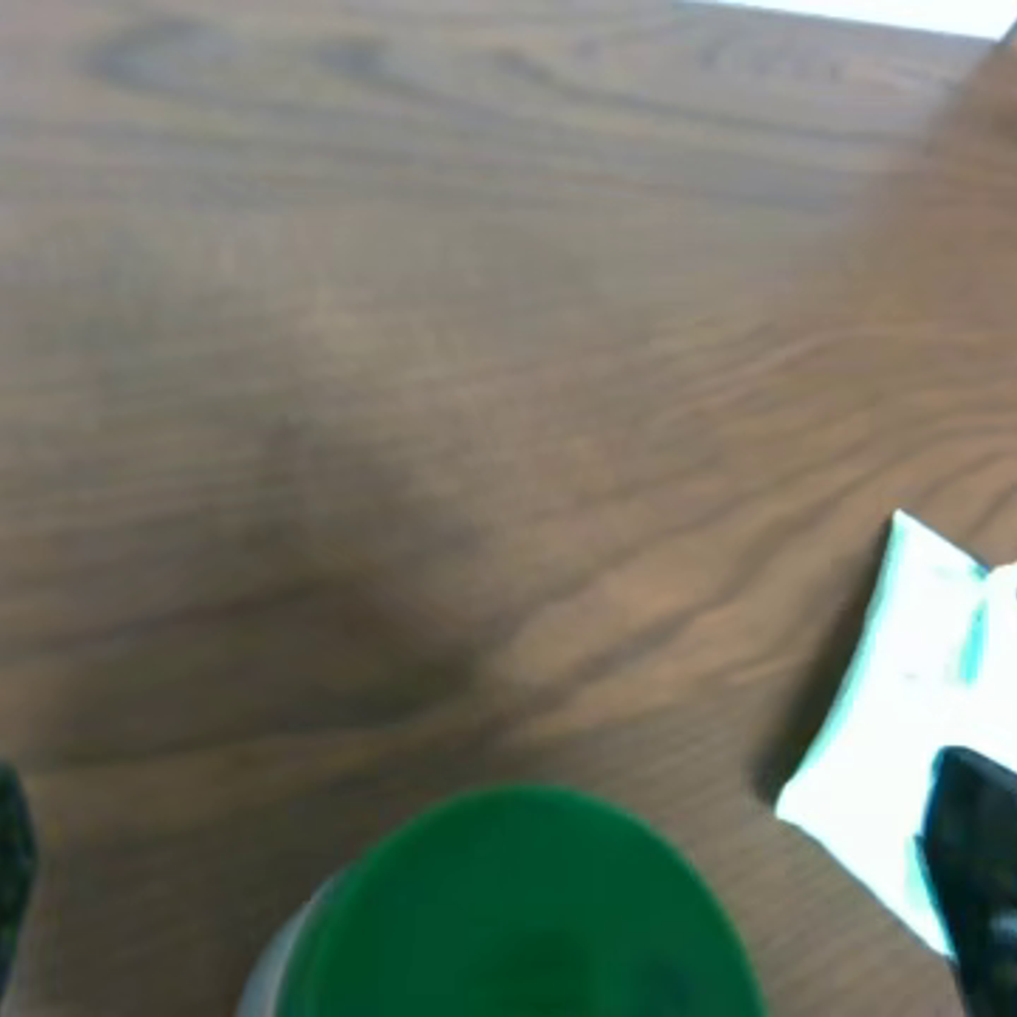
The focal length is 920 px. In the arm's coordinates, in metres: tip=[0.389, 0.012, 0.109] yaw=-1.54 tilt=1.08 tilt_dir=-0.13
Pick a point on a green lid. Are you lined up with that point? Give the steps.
Green lid: at (521, 908)
Where the gripper would land, going straight down: (388, 910)
Gap right in the picture: about 0.019 m
Gap up in the picture: about 0.001 m
Picture right, in the arm's axes = (cos(yaw), sin(yaw)) = (cos(-1.54), sin(-1.54)) = (0.031, -1.000)
Picture up, in the arm's axes = (-sin(yaw), cos(yaw)) = (1.000, 0.031)
Move = gap right * picture right + gap up * picture up = 0.019 * (0.031, -1.000) + 0.001 * (1.000, 0.031) = (0.002, -0.019) m
New position = tip + move = (0.389, 0.012) + (0.002, -0.019) = (0.391, -0.007) m
Distance to move = sqrt(0.002^2 + (-0.019)^2) = 0.019 m
Lined up (within 0.02 m)? 0.019 < 0.02, so yes
